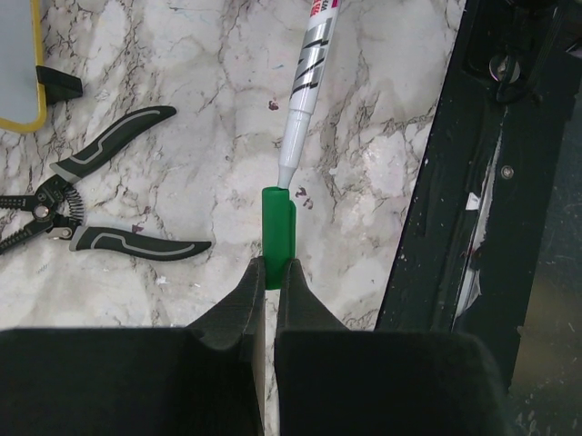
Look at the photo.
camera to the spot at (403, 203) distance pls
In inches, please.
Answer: 12.2 in
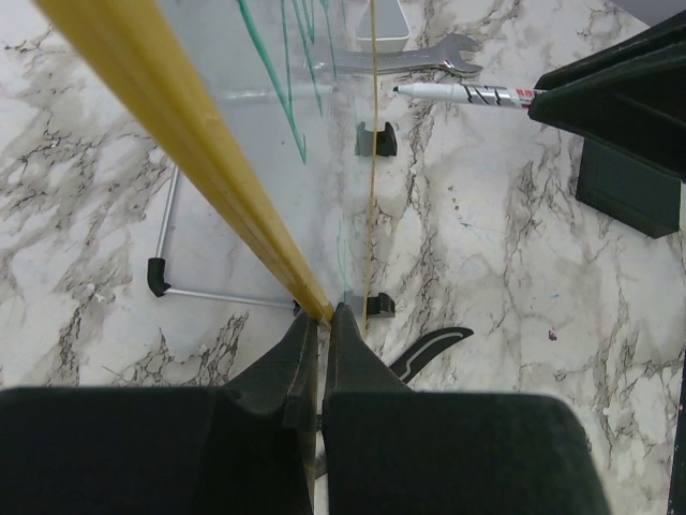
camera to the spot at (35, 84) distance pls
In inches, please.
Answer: 12.0 in
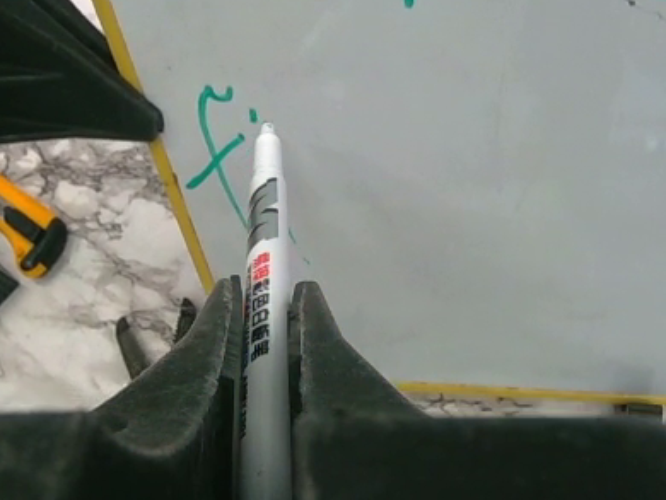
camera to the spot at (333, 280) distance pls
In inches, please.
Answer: 10.8 in
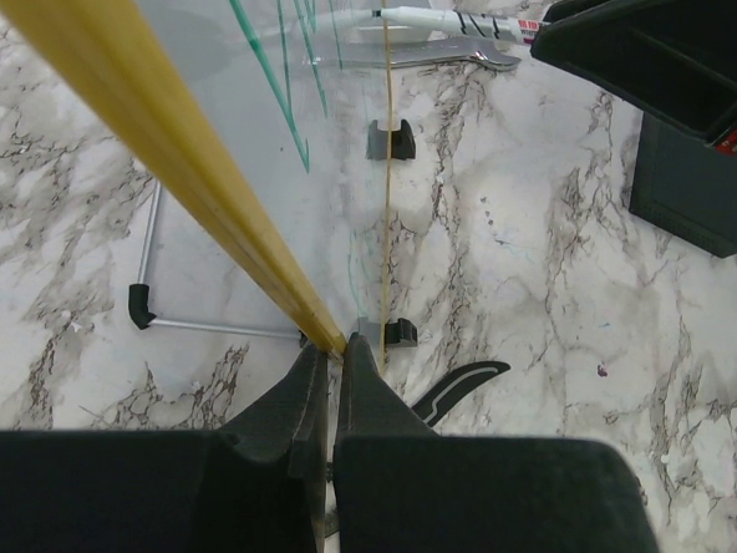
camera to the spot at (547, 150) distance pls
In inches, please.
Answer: 16.2 in
